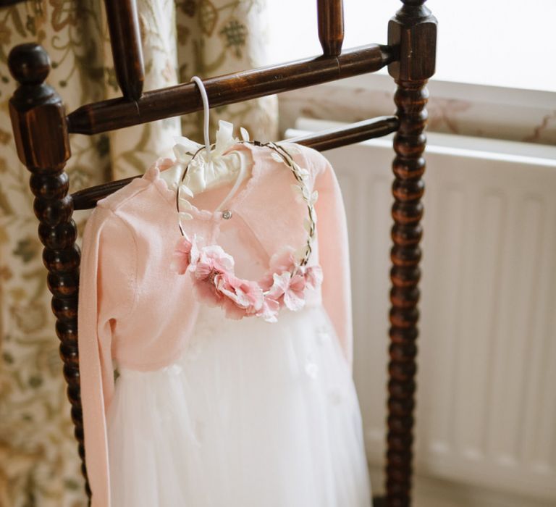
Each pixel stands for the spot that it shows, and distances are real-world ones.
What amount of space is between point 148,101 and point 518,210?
28.5 inches

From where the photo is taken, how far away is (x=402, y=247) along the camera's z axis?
1157 mm

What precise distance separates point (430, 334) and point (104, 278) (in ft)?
2.54

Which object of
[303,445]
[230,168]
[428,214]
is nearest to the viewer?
[230,168]

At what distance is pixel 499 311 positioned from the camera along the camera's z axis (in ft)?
4.63

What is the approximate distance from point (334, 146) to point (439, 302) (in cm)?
51

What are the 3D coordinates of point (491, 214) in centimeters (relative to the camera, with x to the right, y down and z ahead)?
(38, -7, 134)

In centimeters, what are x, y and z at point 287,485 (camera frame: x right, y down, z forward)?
(1, 35, 114)

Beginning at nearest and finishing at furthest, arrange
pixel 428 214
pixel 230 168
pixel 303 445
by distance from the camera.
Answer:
pixel 230 168 → pixel 303 445 → pixel 428 214

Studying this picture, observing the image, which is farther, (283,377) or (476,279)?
(476,279)

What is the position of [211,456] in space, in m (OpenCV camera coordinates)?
(-0.10, 0.29, 1.09)

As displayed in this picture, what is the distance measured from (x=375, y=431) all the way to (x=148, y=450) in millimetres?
684

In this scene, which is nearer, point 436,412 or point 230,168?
point 230,168

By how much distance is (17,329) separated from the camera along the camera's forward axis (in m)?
1.41

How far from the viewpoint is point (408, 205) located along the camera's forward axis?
1124mm

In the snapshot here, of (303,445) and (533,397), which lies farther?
(533,397)

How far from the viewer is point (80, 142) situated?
124cm

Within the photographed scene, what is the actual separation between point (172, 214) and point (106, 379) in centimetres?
24

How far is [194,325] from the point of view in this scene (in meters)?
1.02

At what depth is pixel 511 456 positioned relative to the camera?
1525 mm

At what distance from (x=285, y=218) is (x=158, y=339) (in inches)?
9.1

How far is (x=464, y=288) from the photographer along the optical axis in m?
1.42

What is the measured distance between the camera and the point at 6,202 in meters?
1.32
